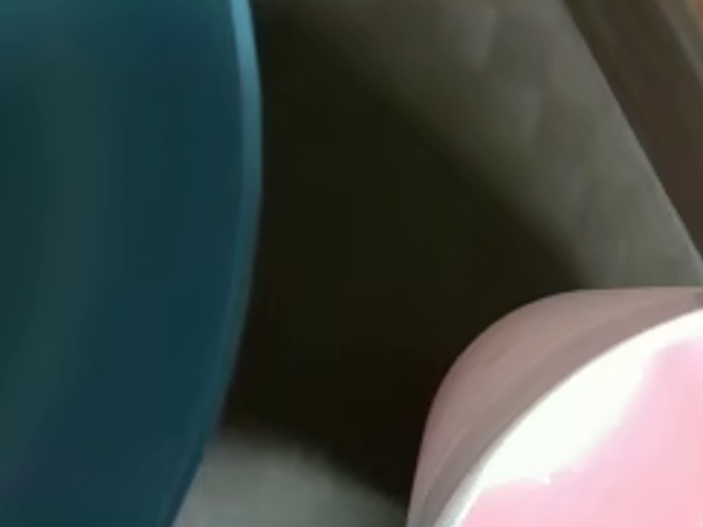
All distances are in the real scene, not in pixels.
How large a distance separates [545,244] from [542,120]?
2.4 cm

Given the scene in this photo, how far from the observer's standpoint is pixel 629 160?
7.35 inches

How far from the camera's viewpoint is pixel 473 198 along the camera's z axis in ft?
0.58

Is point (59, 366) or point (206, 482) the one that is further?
point (206, 482)

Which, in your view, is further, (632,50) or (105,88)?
(632,50)

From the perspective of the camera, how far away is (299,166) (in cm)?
16.9

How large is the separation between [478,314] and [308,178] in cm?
4.1

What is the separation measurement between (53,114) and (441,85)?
0.236ft

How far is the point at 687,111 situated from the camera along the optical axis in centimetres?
18.4

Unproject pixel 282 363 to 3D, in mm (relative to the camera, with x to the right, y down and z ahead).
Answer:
(-12, 18, 166)

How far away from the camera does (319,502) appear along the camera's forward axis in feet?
0.55

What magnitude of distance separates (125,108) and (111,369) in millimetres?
36

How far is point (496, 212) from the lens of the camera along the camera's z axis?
179 mm

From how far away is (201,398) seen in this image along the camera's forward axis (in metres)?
0.12

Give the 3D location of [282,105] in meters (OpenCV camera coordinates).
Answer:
(-0.012, -0.028, 0.169)

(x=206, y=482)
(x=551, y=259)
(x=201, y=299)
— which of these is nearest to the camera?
(x=201, y=299)

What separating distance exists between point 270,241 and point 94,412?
0.05 meters

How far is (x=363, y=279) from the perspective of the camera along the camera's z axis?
0.562 feet

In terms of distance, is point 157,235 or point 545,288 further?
point 545,288

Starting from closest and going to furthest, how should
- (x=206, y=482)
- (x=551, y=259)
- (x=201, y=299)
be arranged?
(x=201, y=299)
(x=206, y=482)
(x=551, y=259)

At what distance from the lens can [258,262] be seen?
167 mm

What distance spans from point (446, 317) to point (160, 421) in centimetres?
7.1

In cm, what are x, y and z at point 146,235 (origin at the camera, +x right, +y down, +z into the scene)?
(-2.7, -0.4, 12.8)
